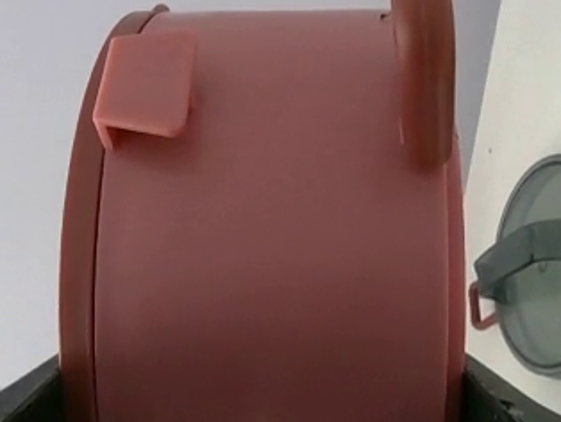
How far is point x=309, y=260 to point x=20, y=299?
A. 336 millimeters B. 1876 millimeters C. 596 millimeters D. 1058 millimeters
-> C
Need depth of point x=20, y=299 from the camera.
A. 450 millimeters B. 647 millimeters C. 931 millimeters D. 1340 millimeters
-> B
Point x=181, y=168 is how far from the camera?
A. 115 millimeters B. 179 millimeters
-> A
